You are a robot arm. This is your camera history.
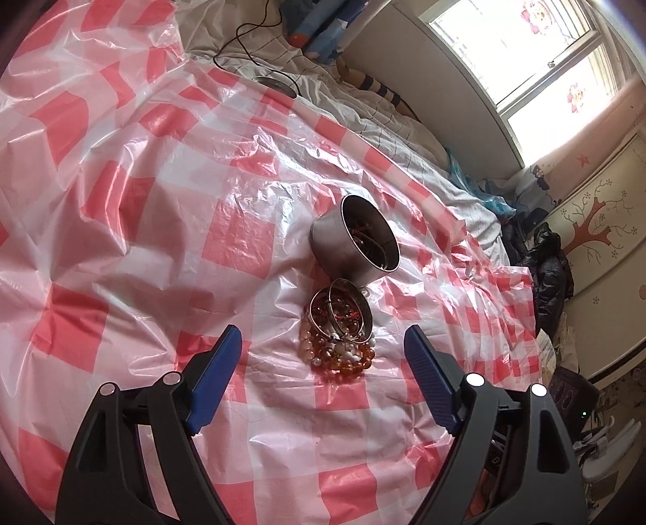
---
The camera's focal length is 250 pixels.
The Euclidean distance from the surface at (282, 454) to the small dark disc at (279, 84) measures 59 centimetres.
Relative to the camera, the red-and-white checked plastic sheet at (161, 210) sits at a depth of 15 centimetres.
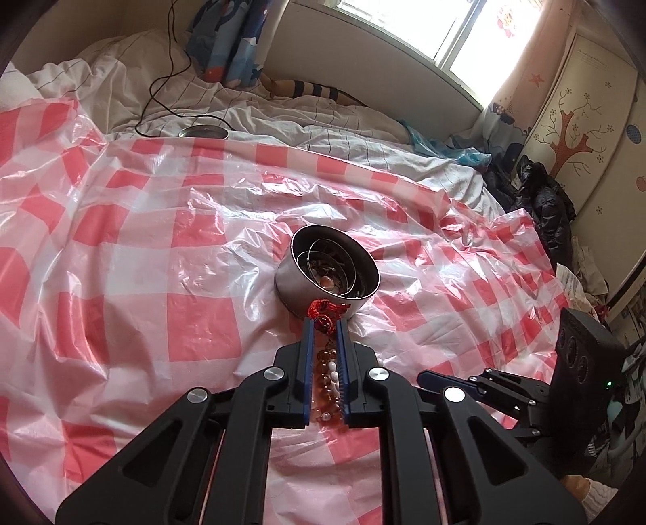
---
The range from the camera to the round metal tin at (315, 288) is 21 centimetres.
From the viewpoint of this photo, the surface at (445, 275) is 38 centimetres away.
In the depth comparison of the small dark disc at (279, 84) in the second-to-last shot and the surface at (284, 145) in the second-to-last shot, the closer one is the surface at (284, 145) in the second-to-last shot.
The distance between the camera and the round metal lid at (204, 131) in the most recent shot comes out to 40 centimetres.
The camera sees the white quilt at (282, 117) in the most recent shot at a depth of 60 centimetres.
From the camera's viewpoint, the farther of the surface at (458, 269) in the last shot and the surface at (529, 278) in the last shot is the surface at (529, 278) in the last shot.
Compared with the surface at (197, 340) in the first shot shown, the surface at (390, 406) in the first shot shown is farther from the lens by 5 centimetres.
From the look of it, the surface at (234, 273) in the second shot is 22 centimetres from the camera.
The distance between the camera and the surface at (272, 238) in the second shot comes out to 28 centimetres.
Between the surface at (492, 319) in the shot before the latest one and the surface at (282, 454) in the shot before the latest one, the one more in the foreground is the surface at (282, 454) in the shot before the latest one.
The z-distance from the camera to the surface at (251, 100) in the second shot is 59 centimetres.
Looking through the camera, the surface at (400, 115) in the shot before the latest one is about 81 centimetres away.
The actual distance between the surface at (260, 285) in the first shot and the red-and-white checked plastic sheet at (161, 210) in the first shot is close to 10 centimetres.
